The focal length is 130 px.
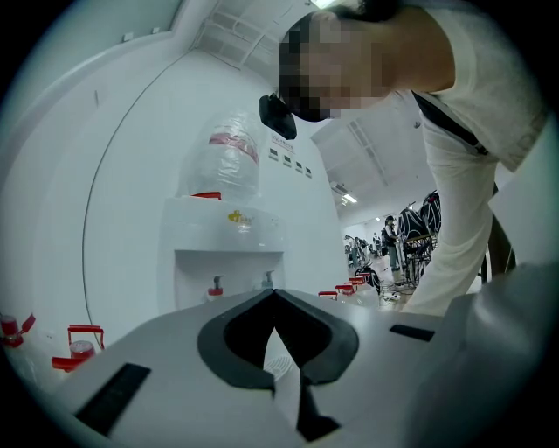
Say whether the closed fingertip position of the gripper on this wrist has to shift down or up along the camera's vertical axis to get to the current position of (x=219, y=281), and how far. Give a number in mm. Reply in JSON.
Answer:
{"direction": "down", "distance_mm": 47}

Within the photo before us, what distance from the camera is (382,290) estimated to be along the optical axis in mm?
1706

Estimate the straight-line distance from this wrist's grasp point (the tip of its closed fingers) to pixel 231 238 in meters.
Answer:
0.178

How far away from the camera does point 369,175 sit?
4.426 metres

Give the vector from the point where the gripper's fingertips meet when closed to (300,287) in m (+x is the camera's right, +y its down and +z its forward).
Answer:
(0.121, 0.318, 0.607)

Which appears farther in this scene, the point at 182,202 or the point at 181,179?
the point at 181,179

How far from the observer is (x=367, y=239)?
6.393 meters

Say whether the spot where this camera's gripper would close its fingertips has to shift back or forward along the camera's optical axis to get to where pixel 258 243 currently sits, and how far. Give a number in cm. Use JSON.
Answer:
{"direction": "forward", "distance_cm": 18.2}

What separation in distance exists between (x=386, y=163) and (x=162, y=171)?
5.853 meters

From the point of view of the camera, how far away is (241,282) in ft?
0.885

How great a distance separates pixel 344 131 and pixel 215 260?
400.4 centimetres

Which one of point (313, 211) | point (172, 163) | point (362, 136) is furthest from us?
point (362, 136)

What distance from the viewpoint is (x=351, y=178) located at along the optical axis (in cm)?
465.9

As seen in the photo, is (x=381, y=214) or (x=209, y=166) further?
(x=381, y=214)

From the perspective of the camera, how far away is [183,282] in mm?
187

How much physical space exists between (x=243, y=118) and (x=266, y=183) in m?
0.401

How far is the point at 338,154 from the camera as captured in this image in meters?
3.538

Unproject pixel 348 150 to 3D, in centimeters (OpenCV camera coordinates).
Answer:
(205.9, -219.9, 334.8)

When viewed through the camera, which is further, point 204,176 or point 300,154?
point 300,154

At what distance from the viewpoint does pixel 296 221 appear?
2.829 ft

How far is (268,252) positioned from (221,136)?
390mm

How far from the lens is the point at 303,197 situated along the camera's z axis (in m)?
1.007

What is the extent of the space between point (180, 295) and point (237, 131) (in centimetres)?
49.5

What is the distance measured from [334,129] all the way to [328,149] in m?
2.259

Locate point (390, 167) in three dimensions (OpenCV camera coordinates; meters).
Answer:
(4.307, -2.168, 3.919)

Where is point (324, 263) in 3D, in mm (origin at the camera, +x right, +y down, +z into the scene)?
(341, 299, 931)

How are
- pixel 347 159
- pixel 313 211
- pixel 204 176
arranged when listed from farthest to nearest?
1. pixel 347 159
2. pixel 313 211
3. pixel 204 176
